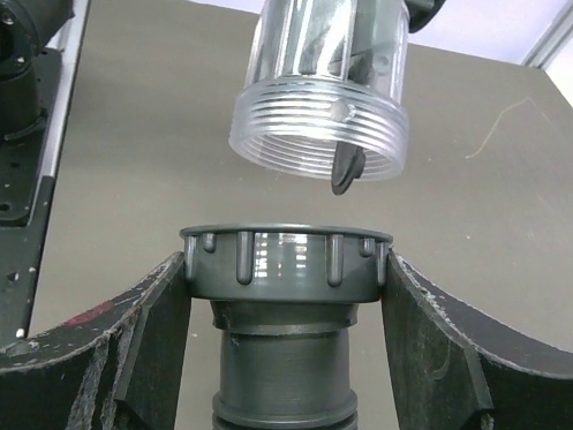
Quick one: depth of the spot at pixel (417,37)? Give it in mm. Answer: 724 mm
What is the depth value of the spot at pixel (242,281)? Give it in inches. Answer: 4.7 in
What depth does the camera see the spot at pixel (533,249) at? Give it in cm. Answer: 46.8 cm
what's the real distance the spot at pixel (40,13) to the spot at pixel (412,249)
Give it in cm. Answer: 34.3 cm
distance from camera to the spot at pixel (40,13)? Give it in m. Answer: 0.282 m
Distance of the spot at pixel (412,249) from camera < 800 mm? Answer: Yes
